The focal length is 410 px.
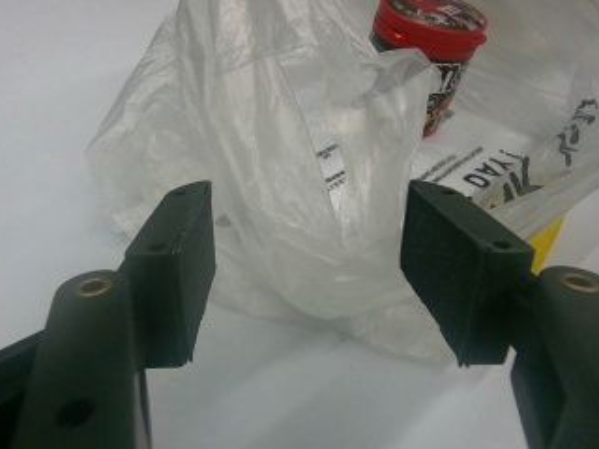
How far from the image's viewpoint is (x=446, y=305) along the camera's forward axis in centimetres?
8.8

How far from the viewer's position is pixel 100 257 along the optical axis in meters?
0.177

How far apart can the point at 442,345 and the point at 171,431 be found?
112 mm

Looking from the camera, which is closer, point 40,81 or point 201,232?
point 201,232

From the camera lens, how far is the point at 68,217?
0.189 metres

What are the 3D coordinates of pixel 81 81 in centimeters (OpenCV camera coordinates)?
(-14.8, -9.8, 26.7)

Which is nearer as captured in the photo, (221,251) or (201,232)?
(201,232)

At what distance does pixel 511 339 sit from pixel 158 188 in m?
0.164

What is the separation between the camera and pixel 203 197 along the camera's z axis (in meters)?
0.099

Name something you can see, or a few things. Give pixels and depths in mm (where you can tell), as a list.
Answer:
- crumpled bag (289, 169)
- red-lidded can (429, 36): 223 mm

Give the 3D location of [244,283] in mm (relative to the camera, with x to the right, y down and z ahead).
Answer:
(-24, 26, 175)

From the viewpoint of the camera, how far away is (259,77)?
0.500 feet

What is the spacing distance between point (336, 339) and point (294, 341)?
1.7 centimetres

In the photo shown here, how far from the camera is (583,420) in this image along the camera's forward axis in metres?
0.053

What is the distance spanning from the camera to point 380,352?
0.552 ft

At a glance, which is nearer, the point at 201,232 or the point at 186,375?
the point at 201,232

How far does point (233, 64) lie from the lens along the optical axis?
15.4 cm
